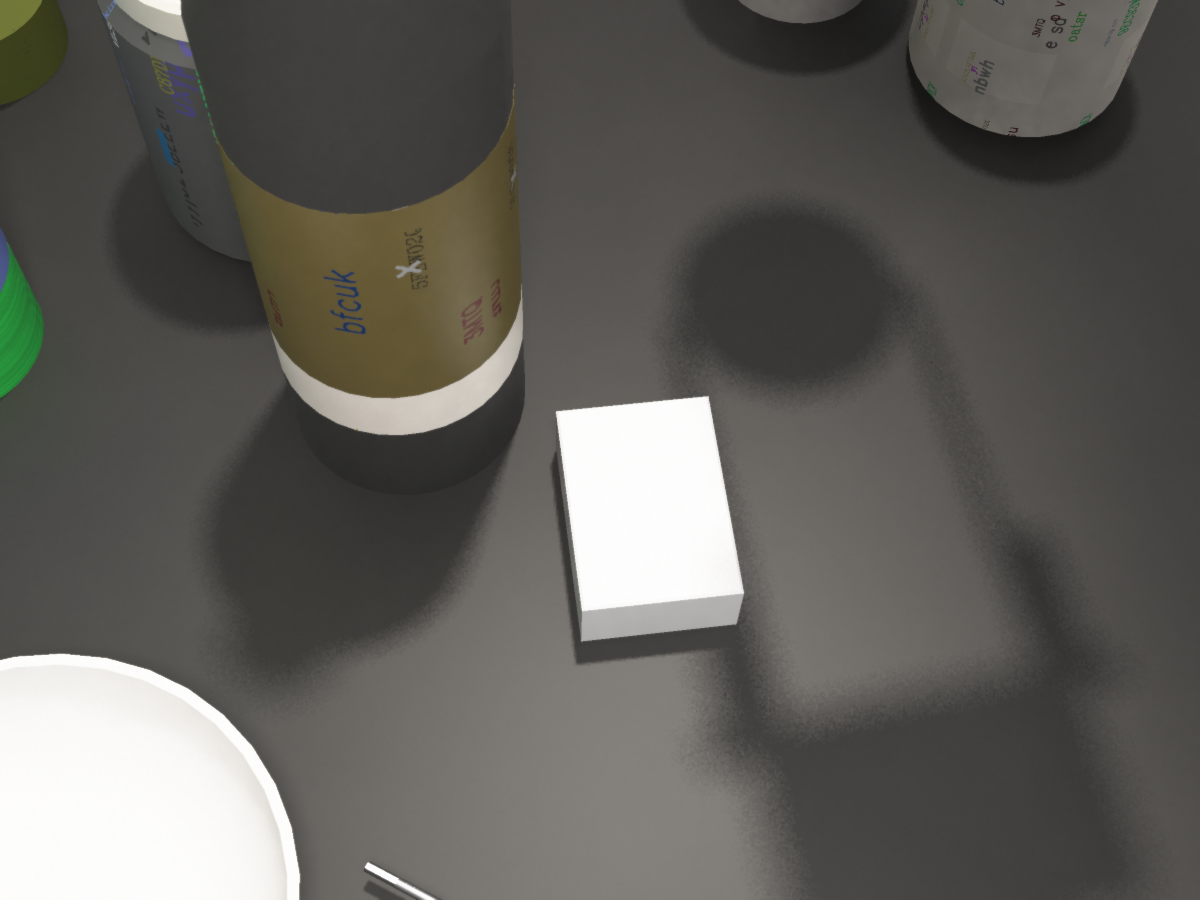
how far away is the box near (647, 519) from the camera in this shot
[inches]

19.6 inches

Checking: how far is the point at (974, 2) from my camera right now? [inches]

21.9 inches

Which one's nearer, the point at (588, 427) or the point at (263, 247)?

The point at (263, 247)

Give me the depth of the point at (796, 699). [inches]

19.7 inches

If you stretched a string from the point at (184, 634) straight to the box near (647, 519), how long would it be? [inches]

5.7 inches

Is the point at (526, 345) less than 30 inches from the camera? Answer yes or no.

Yes

